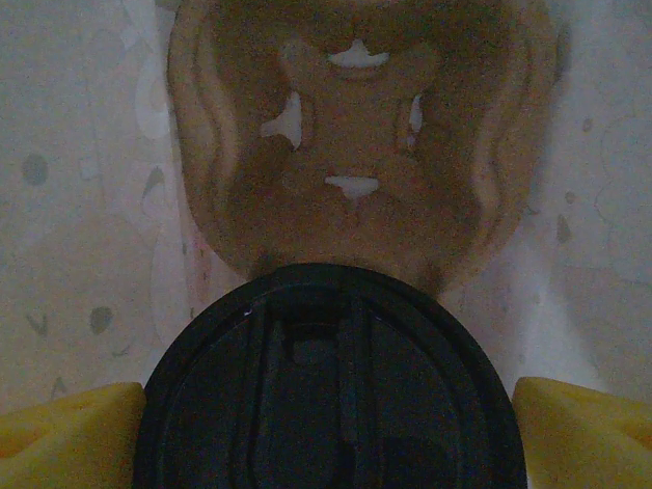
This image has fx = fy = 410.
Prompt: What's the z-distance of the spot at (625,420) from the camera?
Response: 6.9 cm.

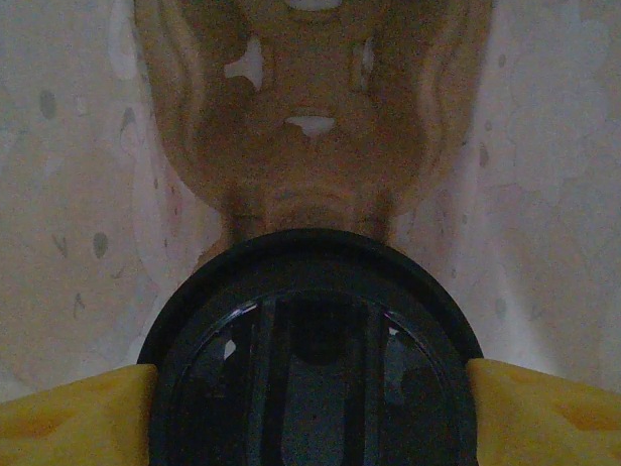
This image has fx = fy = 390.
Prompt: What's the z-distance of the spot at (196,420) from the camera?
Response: 8.3 cm.

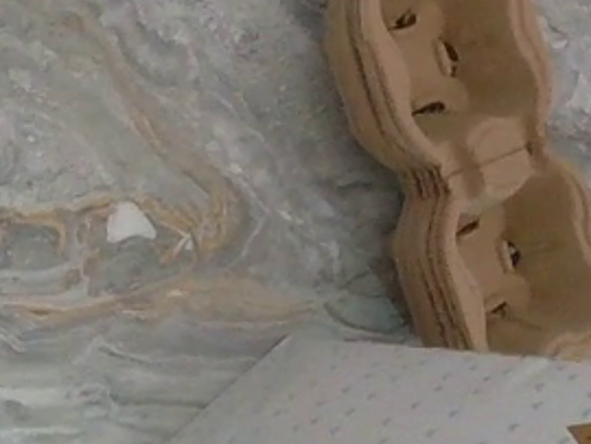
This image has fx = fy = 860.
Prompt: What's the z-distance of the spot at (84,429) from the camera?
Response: 37.1 cm.

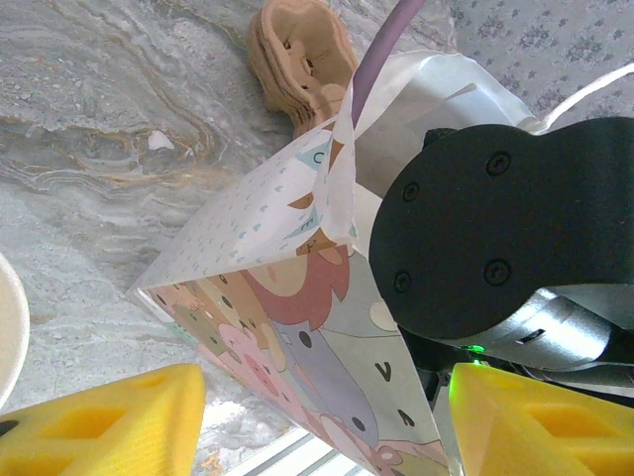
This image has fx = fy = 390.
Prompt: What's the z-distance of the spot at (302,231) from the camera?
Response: 13.6 cm.

